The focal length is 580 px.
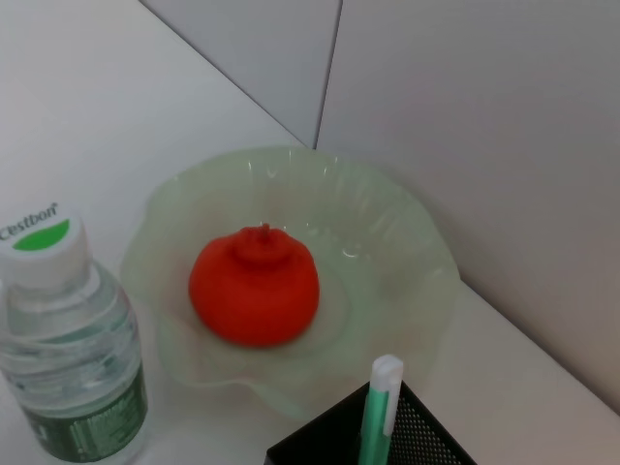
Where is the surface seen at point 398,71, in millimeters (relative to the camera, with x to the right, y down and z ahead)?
(58, -115, 417)

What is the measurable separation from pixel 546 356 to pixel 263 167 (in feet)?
0.811

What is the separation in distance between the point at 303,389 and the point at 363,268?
107 millimetres

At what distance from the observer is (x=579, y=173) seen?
344 millimetres

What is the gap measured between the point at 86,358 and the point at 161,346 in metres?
0.138

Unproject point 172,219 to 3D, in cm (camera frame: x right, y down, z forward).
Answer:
(-10.0, -1.0, 41.1)

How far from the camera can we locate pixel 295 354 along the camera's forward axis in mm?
392

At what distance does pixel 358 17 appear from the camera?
0.426 m

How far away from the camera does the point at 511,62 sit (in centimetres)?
34.6

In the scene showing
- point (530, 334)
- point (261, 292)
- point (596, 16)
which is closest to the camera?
point (596, 16)

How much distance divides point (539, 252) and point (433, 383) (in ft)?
0.368

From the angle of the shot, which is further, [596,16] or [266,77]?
[266,77]

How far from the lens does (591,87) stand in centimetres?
31.6

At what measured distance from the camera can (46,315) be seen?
22.8 cm

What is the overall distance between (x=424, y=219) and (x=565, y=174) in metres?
0.105

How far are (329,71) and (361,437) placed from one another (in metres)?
0.302

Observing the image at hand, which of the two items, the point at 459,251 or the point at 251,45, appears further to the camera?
the point at 251,45

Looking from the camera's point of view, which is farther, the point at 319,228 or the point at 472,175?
the point at 319,228

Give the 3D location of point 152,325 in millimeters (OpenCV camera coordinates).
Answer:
(-110, 62, 397)

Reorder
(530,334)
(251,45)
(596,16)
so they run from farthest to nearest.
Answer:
(251,45)
(530,334)
(596,16)

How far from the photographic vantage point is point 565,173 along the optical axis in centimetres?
35.1

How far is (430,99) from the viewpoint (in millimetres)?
405

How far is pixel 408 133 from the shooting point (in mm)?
435
